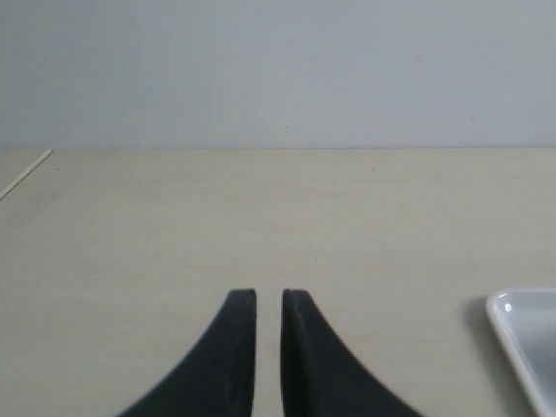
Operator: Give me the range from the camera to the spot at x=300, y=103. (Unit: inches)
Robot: 25.6 in.
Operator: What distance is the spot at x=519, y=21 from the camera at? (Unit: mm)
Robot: 576 mm.
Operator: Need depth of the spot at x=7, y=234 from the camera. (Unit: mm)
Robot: 522 mm.
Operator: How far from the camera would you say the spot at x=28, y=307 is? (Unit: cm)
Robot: 42.0 cm.
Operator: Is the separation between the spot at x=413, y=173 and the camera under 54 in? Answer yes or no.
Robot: Yes.
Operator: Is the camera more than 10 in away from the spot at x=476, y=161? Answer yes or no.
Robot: Yes.
